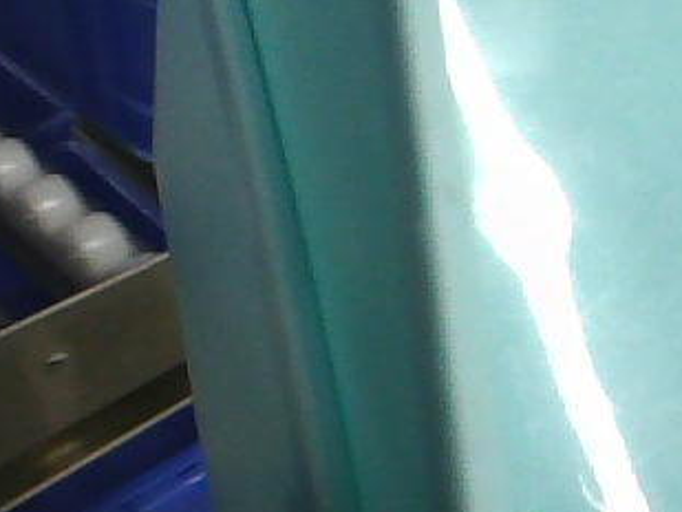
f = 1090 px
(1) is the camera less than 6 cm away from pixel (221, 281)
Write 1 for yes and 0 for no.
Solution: 0
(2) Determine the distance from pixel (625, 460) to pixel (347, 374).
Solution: 98 mm
